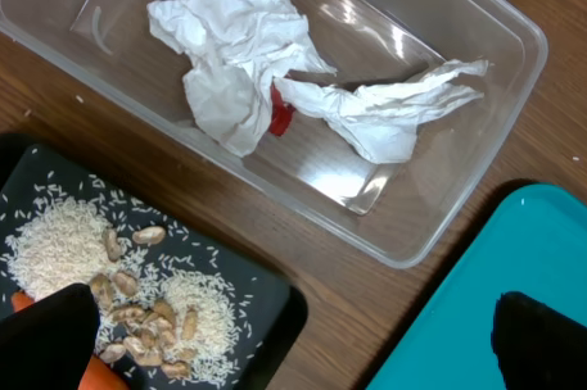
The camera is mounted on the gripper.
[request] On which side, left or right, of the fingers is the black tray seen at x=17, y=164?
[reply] left
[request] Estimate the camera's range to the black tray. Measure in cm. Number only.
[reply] 32.8
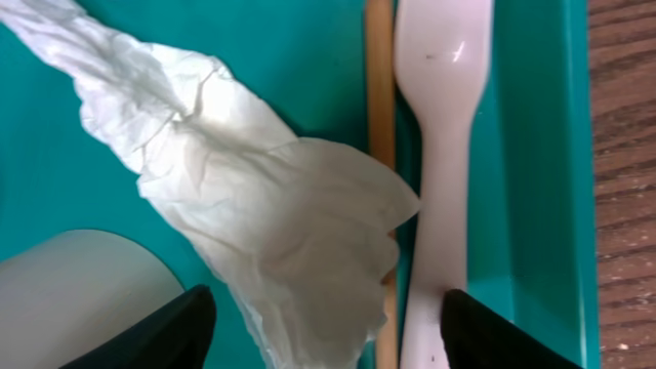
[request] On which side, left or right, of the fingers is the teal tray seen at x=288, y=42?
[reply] left
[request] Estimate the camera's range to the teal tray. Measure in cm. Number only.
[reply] 9.5
